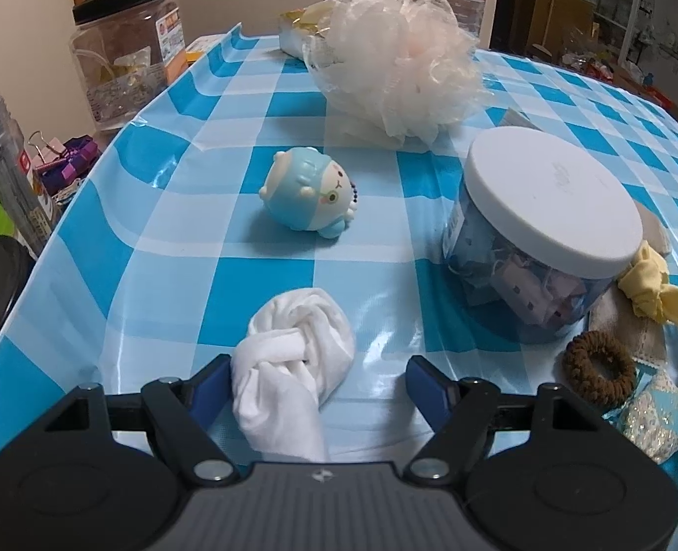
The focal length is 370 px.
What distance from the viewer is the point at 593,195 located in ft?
0.47

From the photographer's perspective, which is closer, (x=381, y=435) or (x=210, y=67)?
(x=381, y=435)

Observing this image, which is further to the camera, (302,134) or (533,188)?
(302,134)

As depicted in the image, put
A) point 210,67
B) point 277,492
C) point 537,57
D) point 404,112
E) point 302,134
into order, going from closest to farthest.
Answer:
point 277,492 → point 404,112 → point 302,134 → point 210,67 → point 537,57

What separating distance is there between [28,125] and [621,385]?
128.8cm

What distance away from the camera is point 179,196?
0.23 metres

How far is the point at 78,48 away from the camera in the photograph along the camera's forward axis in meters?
0.22

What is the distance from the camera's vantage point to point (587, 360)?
0.15 meters

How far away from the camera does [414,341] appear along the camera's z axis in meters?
0.17

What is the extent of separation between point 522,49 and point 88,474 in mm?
4150

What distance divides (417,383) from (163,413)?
0.302 ft

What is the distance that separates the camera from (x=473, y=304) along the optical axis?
0.18m

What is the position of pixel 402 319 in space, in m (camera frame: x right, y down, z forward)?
(0.032, 0.022, 0.182)

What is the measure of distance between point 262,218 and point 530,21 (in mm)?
3921

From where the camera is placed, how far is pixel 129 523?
0.131ft

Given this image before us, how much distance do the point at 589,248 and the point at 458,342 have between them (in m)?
0.08

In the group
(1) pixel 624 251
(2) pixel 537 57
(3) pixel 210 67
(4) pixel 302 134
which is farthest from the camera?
(2) pixel 537 57

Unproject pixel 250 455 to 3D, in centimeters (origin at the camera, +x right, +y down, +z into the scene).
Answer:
(-3.5, 7.4, 13.5)

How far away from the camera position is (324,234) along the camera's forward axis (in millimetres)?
208

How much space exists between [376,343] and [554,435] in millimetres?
113

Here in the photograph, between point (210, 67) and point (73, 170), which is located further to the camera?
point (210, 67)

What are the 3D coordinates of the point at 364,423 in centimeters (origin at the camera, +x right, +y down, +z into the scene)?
(1.1, 6.3, 14.9)

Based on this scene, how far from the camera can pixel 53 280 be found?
11.4 centimetres
